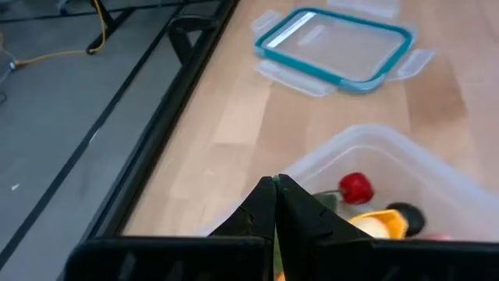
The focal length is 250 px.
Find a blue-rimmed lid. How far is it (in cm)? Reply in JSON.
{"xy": [344, 48], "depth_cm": 30.4}
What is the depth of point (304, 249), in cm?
6.4
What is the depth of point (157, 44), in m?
1.97
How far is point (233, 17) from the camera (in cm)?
41.0
